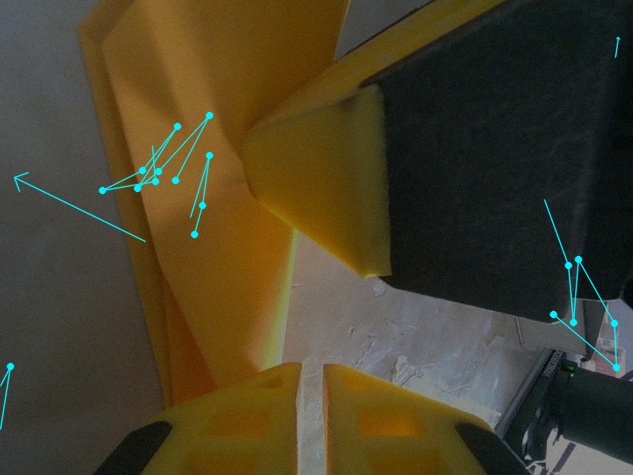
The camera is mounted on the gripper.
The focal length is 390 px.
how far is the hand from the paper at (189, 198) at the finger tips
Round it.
Approx. 5 cm.
